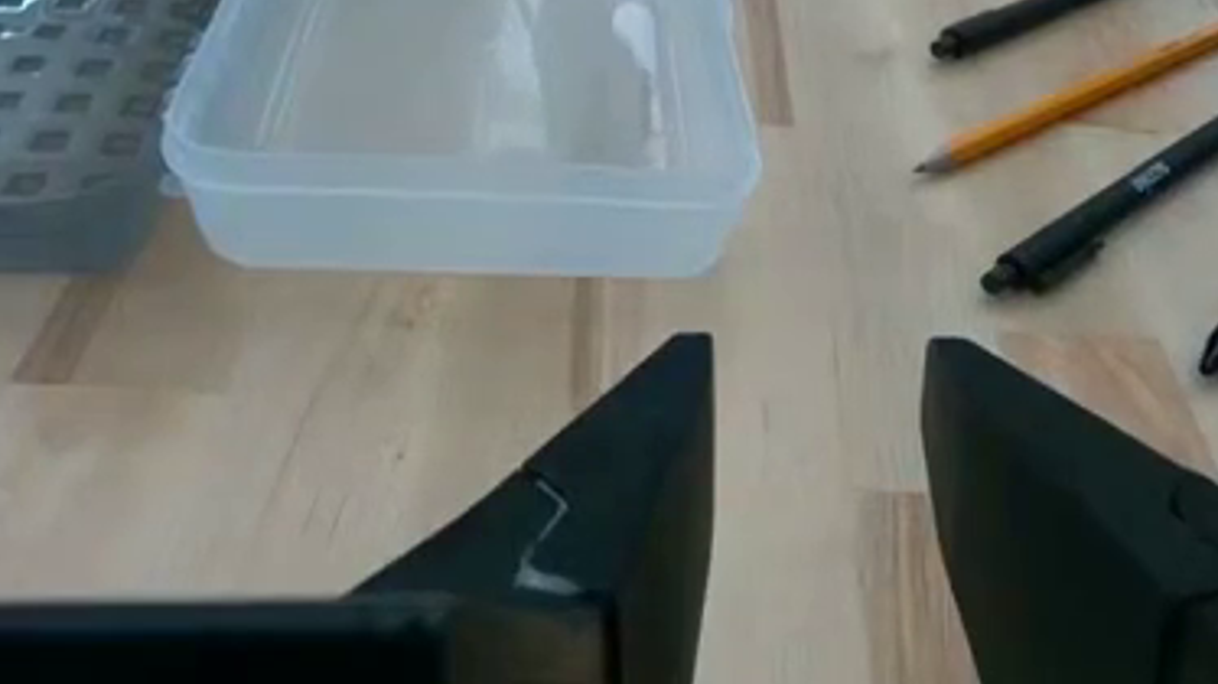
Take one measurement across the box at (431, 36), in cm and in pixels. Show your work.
True span: about 13.4 cm
Edges: (205, 31), (736, 45)
Apparent span = sqrt((736 - 205)^2 + (45 - 31)^2) = 531 px
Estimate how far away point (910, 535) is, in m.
0.23
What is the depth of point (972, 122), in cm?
35.0
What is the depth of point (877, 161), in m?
0.33
